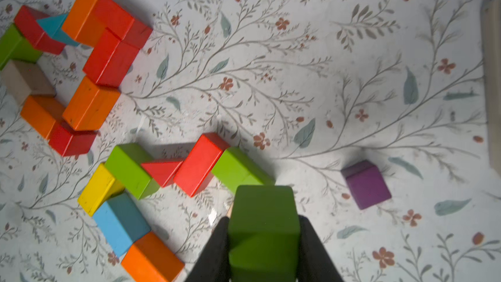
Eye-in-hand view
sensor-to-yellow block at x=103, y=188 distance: 23.3cm
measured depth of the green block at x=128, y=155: 22.9cm
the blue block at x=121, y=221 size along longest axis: 5.7cm
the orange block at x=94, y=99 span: 6.2cm
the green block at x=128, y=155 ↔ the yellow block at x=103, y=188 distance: 4.9cm
